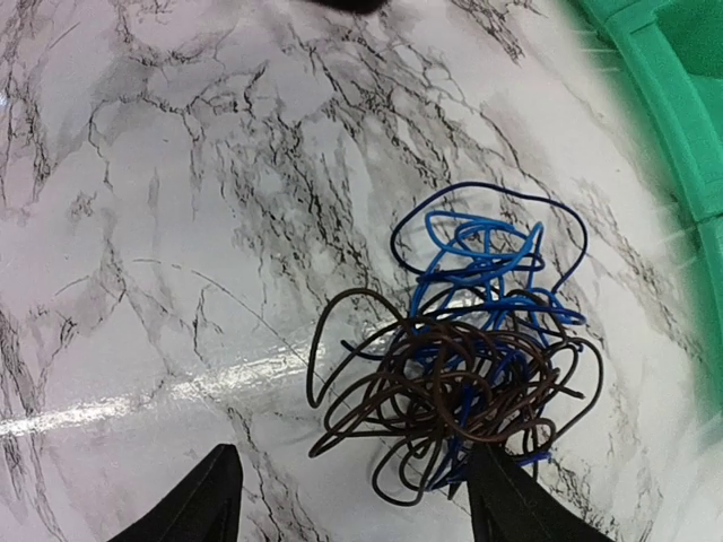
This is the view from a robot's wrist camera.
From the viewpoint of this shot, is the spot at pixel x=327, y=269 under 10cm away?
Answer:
no
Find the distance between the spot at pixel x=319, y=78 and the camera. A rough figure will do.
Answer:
17cm
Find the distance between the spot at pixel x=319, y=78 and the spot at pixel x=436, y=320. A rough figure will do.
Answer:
12cm
